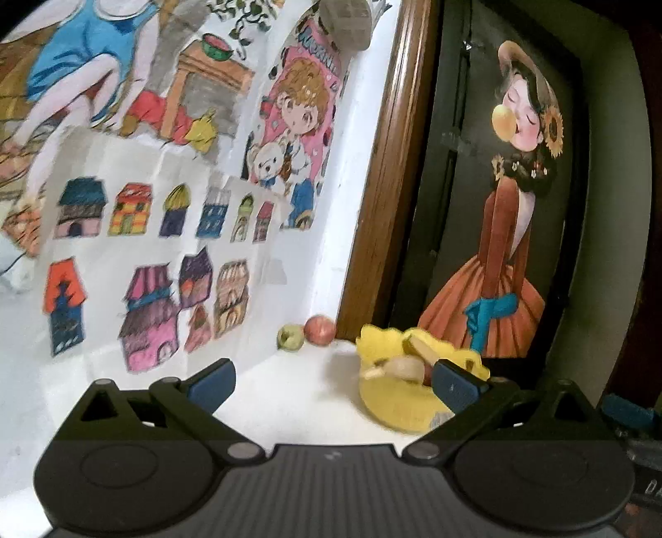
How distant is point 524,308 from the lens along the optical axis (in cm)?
100.8

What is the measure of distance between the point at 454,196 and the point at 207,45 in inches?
31.23

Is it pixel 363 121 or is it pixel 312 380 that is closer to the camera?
pixel 312 380

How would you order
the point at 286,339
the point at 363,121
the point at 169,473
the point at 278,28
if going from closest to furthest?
the point at 169,473, the point at 278,28, the point at 286,339, the point at 363,121

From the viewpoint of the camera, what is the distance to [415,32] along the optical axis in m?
0.538

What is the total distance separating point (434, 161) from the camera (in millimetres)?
807

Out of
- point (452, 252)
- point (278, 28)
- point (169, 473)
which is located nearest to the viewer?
point (169, 473)

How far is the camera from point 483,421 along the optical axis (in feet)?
0.216

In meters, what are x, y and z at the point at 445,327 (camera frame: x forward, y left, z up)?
(0.948, -0.367, -0.131)

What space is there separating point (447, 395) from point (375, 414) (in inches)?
12.30

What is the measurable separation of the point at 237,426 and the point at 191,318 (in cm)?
14.4

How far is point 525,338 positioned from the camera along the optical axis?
1.053 m

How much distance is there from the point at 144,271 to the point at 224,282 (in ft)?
0.439

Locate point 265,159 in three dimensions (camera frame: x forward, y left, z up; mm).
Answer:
(395, 94, 179)

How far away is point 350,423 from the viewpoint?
1.316ft

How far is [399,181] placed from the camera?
622mm

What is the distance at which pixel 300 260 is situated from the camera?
1.953 ft

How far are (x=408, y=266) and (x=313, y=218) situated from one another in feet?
1.243

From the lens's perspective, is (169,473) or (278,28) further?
(278,28)

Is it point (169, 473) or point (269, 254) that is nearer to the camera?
point (169, 473)

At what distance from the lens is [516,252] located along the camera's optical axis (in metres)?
0.938

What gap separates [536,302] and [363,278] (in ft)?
2.666

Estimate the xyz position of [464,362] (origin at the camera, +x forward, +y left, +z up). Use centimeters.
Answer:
(45.5, -21.3, -12.1)
